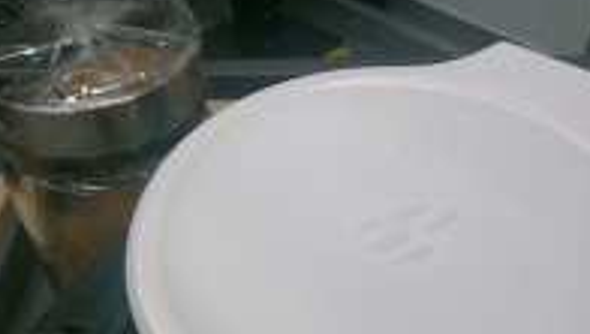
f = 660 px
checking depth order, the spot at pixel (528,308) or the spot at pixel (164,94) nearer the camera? The spot at pixel (528,308) is in front.
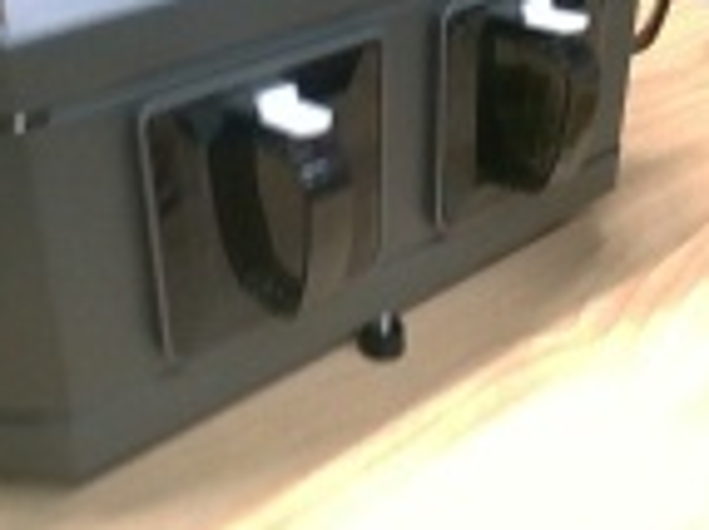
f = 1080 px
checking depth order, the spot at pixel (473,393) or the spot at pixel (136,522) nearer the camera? The spot at pixel (136,522) is in front.
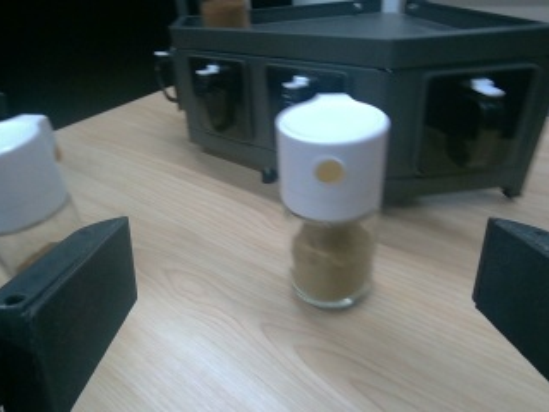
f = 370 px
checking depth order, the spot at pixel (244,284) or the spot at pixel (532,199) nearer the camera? The spot at pixel (244,284) is in front.
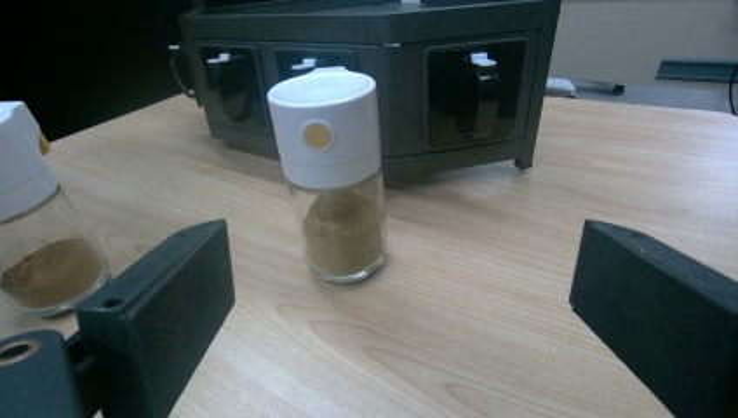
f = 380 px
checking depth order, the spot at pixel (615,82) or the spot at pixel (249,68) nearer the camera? The spot at pixel (249,68) is in front.
